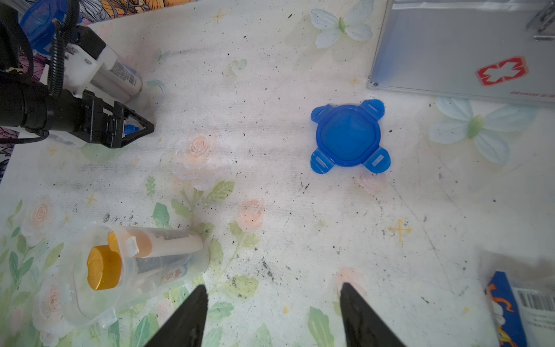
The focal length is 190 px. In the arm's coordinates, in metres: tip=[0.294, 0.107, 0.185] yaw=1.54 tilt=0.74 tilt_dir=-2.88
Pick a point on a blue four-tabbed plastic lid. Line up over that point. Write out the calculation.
Blue four-tabbed plastic lid: at (350, 137)
Spot straight below the gripper: (306, 254)
Gap right in the picture: about 0.066 m
Gap up in the picture: about 0.149 m
Picture right, in the arm's axes = (cos(yaw), sin(yaw)) = (cos(1.54), sin(1.54)) = (0.031, 1.000)
Picture up, in the arm's axes = (-sin(yaw), cos(yaw)) = (-1.000, 0.031)
Move = gap right * picture right + gap up * picture up = 0.066 * (0.031, 1.000) + 0.149 * (-1.000, 0.031) = (-0.147, 0.071) m
Target = tip + move = (0.294, 0.107) + (-0.147, 0.071) = (0.147, 0.178) m
Distance to move = sqrt((-0.147)^2 + 0.071^2) = 0.163 m
Already lined up (within 0.02 m)? 0.163 >= 0.02, so no
